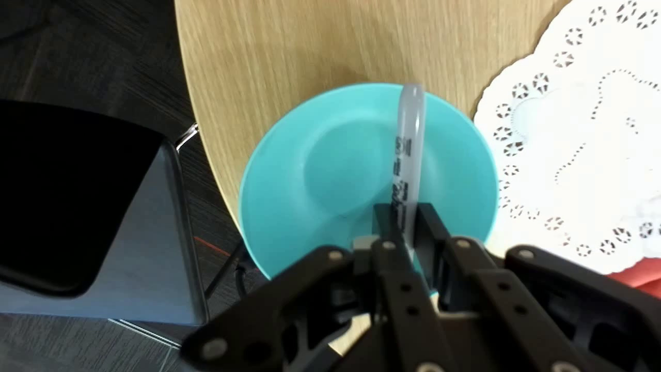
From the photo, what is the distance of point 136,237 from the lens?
571 millimetres

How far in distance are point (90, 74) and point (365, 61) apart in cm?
93.8

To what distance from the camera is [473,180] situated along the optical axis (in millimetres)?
262

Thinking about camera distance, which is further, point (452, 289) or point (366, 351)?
point (452, 289)

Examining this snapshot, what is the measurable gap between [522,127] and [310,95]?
0.546ft

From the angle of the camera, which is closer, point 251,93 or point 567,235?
point 251,93

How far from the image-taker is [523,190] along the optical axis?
1.055 ft

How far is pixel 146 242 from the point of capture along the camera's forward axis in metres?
0.57

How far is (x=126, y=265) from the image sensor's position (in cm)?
60.1

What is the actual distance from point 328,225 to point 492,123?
0.15 meters

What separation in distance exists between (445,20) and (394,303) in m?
0.23

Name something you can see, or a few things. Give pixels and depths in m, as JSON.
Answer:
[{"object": "marker", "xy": [410, 128], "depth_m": 0.152}]

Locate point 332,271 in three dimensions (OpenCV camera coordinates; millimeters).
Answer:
(0, 25, 112)

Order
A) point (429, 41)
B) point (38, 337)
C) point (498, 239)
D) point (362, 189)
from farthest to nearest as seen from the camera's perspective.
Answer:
1. point (38, 337)
2. point (498, 239)
3. point (362, 189)
4. point (429, 41)

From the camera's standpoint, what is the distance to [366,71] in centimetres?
27.6

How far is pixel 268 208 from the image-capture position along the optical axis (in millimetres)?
249

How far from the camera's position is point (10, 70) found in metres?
0.92

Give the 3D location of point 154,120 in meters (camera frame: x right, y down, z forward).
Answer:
(-0.476, -0.179, 1.007)
